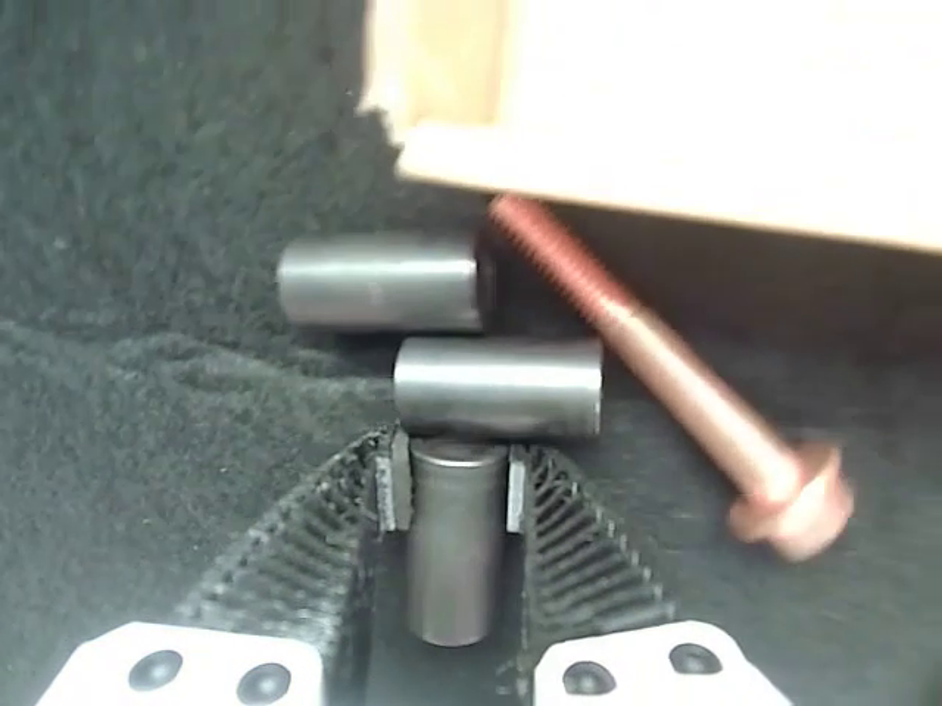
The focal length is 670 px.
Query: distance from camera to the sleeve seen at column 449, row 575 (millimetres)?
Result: roughly 121 mm
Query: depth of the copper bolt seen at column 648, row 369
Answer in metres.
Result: roughly 0.120 m
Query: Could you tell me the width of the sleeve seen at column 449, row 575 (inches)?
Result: roughly 0.7 in
